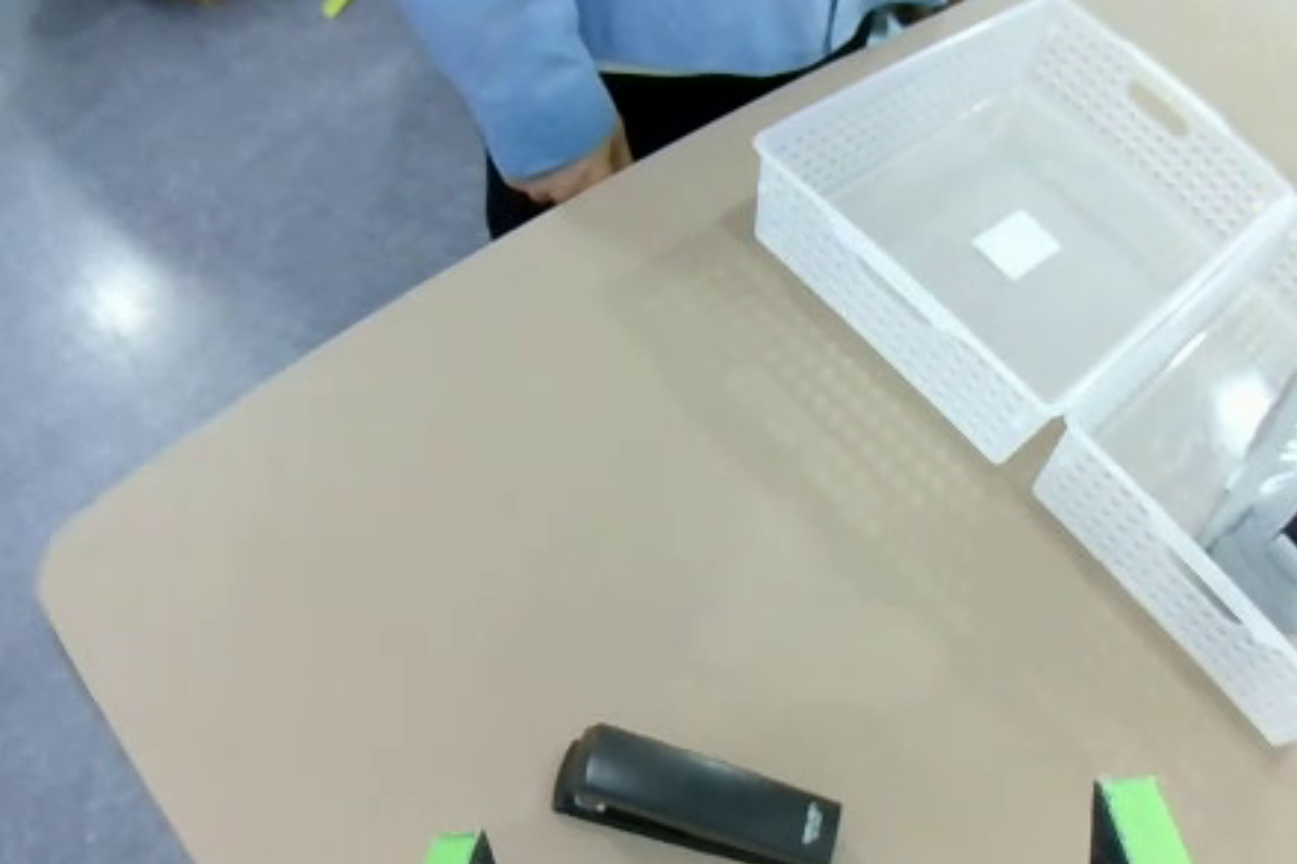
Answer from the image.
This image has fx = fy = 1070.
> What's the z-distance of the stapler from the camera? [centimetres] Leave out the unit.
41.3
> What is the real-world size of the stapler at its longest? [centimetres] Leave out the unit.
11.7
